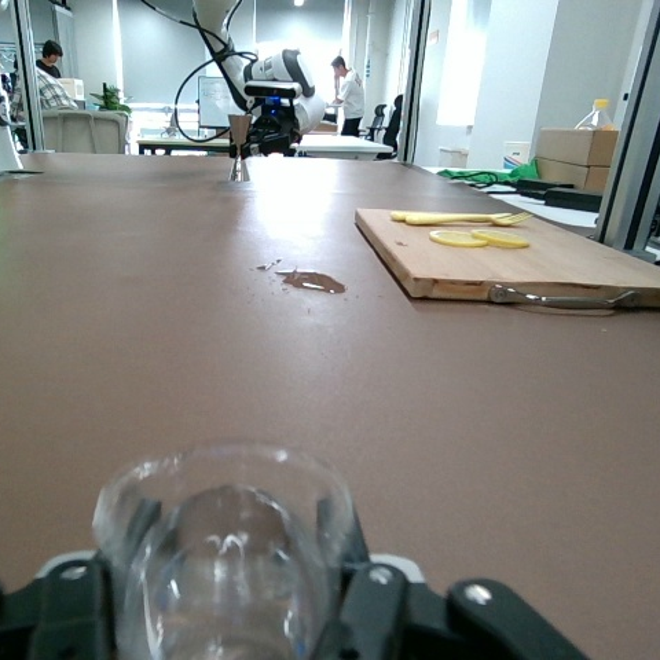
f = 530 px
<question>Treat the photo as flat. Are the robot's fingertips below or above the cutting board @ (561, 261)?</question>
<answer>below</answer>
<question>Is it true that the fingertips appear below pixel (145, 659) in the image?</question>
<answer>no</answer>
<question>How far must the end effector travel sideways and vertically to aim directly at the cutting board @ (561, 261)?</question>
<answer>right 0.267 m; up 0.086 m</answer>
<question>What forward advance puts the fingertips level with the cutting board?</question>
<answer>0.322 m</answer>
